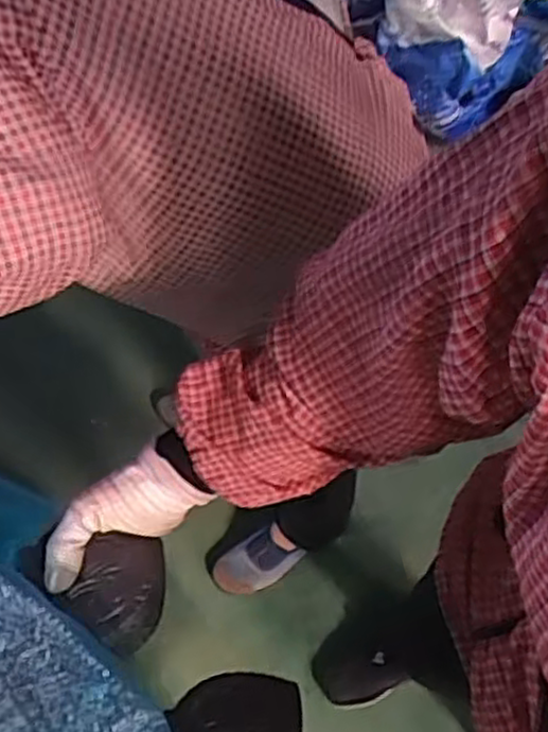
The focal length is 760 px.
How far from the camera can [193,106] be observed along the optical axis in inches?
22.52

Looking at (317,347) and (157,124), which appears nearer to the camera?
(317,347)

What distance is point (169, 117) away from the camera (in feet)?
1.861

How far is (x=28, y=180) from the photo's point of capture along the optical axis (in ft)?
1.673

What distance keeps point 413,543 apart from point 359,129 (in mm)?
810

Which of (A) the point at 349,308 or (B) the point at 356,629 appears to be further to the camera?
(B) the point at 356,629

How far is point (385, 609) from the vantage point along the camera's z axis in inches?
49.29

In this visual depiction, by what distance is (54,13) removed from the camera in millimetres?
514

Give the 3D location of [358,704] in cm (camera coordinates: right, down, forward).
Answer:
(13.3, 52.8, 117.0)

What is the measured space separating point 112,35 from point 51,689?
0.419 meters

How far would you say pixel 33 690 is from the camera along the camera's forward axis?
1.519 feet

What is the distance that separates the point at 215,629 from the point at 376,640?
0.267 m

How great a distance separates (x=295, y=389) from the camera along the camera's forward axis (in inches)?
17.61

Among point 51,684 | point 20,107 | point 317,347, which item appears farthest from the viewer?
point 20,107

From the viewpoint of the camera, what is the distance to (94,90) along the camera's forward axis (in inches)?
21.11

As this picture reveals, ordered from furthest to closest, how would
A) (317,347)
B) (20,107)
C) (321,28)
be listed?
(321,28), (20,107), (317,347)

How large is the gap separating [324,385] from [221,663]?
94.1 centimetres

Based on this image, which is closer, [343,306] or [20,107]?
[343,306]

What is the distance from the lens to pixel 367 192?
0.659 meters

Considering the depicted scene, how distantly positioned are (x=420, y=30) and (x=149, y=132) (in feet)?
4.005

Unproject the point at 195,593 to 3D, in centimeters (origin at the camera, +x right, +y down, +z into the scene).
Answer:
(-13.1, 38.5, 130.2)

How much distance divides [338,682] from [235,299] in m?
0.723

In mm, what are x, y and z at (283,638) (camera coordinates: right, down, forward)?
(17, 446, 1247)
